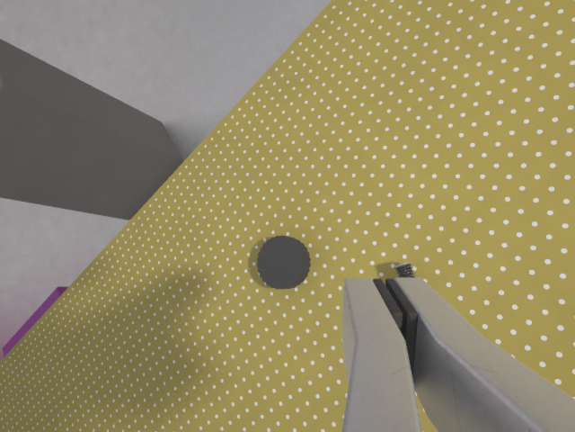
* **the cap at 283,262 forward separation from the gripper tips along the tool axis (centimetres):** 15.9
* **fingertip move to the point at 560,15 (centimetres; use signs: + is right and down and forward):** 14.4, -11.7, 15.4
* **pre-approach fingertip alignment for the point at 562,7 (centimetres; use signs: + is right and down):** 14.6, -12.2
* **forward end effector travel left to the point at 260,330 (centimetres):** 15.9
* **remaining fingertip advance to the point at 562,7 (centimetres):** 15.5
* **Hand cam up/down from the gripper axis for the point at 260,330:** down
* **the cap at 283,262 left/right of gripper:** left
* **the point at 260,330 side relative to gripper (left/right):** left
